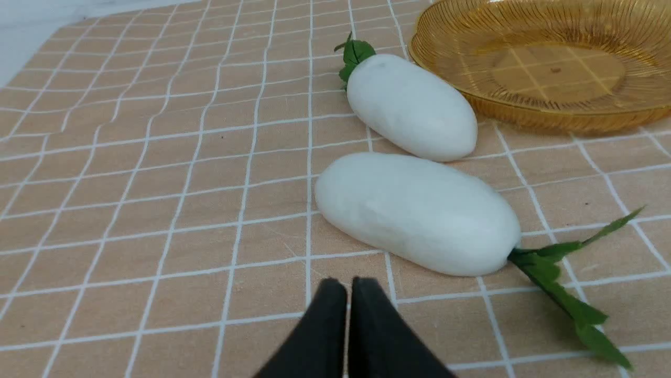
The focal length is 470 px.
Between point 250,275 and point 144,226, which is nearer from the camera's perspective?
point 250,275

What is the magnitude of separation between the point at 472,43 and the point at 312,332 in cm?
42.3

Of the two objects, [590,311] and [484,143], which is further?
[484,143]

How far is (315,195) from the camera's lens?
30.7 cm

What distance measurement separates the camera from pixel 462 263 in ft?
0.836

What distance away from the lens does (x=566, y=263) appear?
26.4 centimetres

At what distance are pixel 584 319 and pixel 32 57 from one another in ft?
2.186

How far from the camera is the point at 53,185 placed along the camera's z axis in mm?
388

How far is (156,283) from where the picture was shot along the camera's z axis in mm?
294

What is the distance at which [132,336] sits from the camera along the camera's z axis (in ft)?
0.878

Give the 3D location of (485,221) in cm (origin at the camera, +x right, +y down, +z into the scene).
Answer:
(8.1, 1.4, 25.9)

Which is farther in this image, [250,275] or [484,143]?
[484,143]

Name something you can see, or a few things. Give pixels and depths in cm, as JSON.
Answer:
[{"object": "brown tablecloth", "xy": [158, 209], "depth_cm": 34.6}, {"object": "amber plate", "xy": [524, 118], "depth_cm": 33.6}]

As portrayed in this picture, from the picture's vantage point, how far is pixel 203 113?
1.441ft

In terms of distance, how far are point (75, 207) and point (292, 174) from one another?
167mm

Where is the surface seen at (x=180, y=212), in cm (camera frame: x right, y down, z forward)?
(-11.3, 1.2, 34.1)

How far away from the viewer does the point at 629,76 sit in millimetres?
384

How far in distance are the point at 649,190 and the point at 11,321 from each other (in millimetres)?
397
